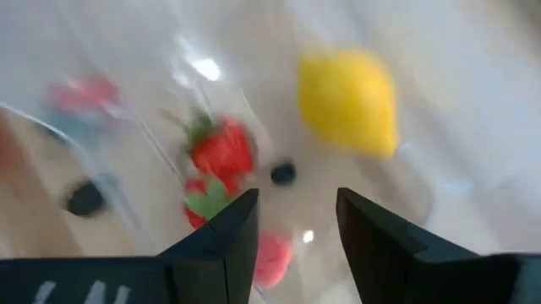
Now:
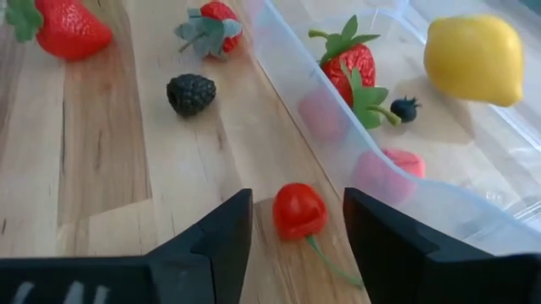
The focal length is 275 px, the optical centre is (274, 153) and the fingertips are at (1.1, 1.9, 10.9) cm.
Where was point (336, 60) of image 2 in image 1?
[201, 150]
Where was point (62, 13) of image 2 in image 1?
out of view
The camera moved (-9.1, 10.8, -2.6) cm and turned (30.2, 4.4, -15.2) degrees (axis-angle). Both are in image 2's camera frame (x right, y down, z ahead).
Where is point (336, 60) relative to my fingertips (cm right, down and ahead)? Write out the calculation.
Same point in image 1: (201, 150)
Lens distortion: small
Corrected for the turn = (201, 150) rotated by (-30.2, -4.4, 15.2) degrees = (149, 282)
Shift in y = 282 - 60 = 222 px
Pixels from centre = 282 - 153 = 129 px
Depth = (focal length · move down - pixels from centre · move ahead) / shift = (275 · 10.8 - 129 · (-2.6)) / 222 = (2970 - (-335.4)) / 222 = 3305.4 / 222 = 14.9 cm
Right of the camera = (x - centre x) · depth / focal length = (336 - 274) · 14.9 / 275 = 3.4 cm
Down from the camera = (y - centre y) · depth / focal length = (60 - 153) · 14.9 / 275 = -5.0 cm
Offset = (right, down, depth) - fingertips = (3.4, -5.0, 14.9) - (1.1, 1.9, 10.9) = (2.3, -6.9, 4.0) cm
If I closed now, would that point be between the fingertips? no
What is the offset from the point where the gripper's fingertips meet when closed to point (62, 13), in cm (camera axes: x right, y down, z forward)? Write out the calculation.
Same point in image 1: out of view, so can't triangulate
Depth by eye ≈ 16.0 cm
Right of the camera ≈ -12.5 cm
Down from the camera ≈ -8.2 cm
Offset = (right, down, depth) - fingertips = (-12.5, -8.2, 16.0) - (1.1, 1.9, 10.9) = (-13.6, -10.1, 5.1) cm
If I closed now, would that point be between the fingertips? no
